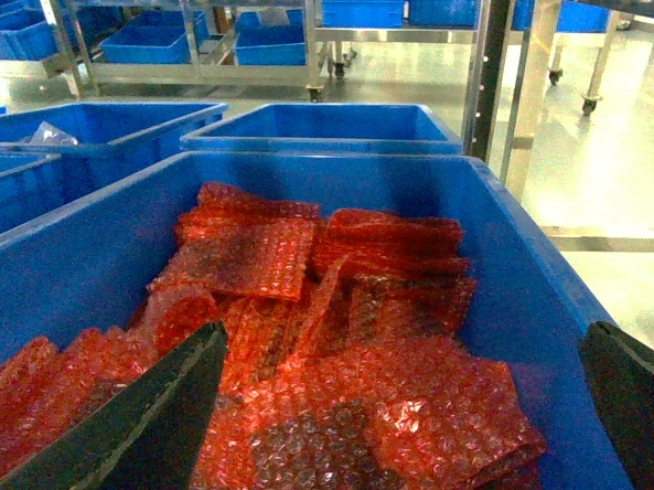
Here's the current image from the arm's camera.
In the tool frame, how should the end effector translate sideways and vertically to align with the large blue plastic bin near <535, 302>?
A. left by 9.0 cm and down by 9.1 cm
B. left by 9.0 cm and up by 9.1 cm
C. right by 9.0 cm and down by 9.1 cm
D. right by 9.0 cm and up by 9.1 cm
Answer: C
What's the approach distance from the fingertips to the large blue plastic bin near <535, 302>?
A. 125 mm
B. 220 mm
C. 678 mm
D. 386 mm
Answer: A
